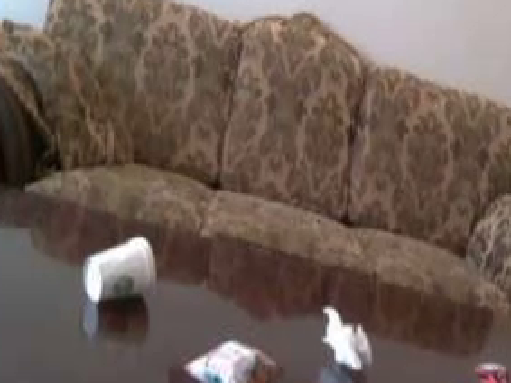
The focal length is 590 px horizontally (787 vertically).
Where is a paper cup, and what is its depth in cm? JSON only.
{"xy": [121, 271], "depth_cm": 96.1}
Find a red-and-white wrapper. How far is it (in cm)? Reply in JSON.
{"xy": [237, 371], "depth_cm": 78.1}
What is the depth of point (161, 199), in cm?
189.7
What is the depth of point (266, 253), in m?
1.467
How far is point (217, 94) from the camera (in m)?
2.401
